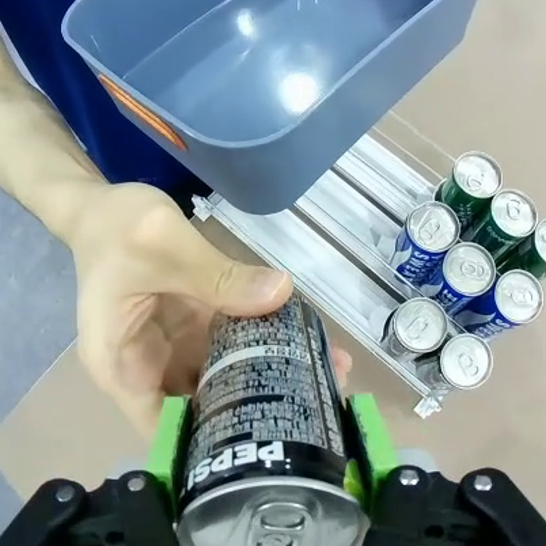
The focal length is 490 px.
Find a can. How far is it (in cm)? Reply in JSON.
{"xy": [268, 511], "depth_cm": 9.9}
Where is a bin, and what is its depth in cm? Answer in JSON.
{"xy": [253, 53], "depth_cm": 36.6}
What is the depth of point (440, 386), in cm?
50.9
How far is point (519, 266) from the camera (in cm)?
47.7
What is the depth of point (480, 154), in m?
0.46
